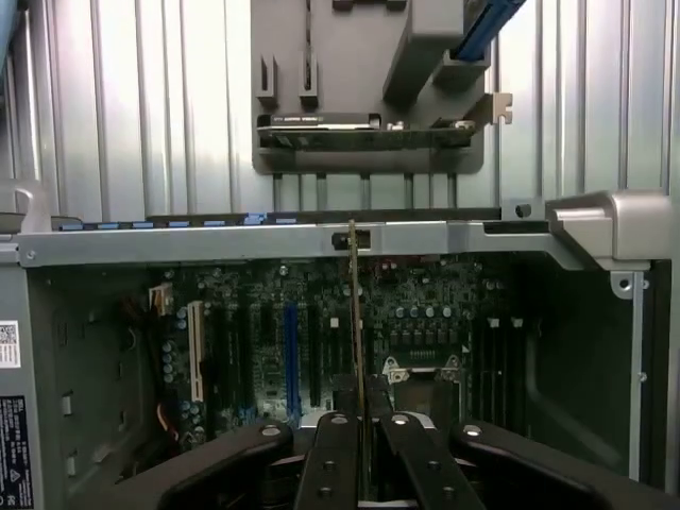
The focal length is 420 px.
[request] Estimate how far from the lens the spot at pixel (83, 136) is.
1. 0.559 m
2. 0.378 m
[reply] 2. 0.378 m
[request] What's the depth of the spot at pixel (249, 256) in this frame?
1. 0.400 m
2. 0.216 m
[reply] 2. 0.216 m
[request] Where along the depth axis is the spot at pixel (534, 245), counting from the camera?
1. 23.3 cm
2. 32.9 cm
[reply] 1. 23.3 cm
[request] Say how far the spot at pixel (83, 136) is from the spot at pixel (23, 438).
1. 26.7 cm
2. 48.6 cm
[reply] 1. 26.7 cm
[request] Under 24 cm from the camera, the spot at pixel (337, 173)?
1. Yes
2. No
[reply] 2. No
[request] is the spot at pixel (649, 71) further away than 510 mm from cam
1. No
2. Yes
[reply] 1. No
